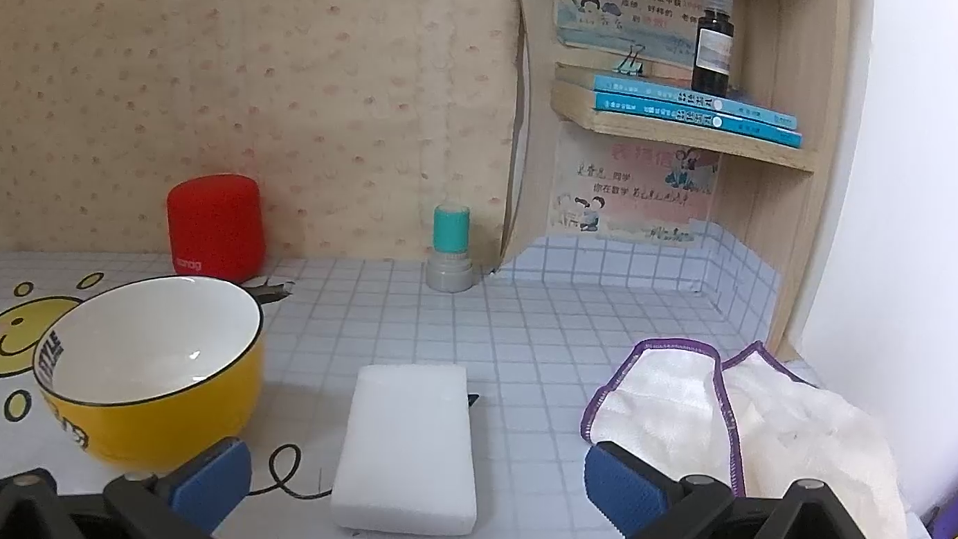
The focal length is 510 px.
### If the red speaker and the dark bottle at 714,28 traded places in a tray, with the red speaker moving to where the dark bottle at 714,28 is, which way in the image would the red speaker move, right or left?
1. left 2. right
2. right

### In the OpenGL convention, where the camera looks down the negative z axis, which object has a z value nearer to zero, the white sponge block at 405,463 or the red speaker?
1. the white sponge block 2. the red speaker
1. the white sponge block

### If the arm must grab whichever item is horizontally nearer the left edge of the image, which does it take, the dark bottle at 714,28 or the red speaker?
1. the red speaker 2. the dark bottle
1. the red speaker

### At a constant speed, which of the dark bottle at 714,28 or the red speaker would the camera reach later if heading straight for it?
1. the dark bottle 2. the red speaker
2. the red speaker

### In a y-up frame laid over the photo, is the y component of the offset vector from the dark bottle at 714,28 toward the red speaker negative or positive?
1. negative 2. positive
1. negative

